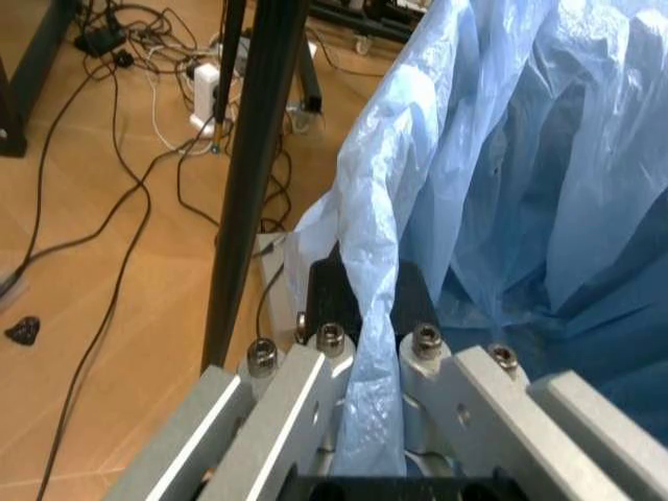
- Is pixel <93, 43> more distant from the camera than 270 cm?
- No
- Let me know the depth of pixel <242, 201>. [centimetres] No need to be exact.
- It's 38 cm away.
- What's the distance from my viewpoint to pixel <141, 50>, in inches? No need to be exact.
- About 53 in.
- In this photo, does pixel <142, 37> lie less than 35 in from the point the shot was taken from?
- No
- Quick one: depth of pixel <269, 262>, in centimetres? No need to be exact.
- I'd say 93 cm.
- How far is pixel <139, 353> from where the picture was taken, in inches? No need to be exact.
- I'd estimate 29 in.
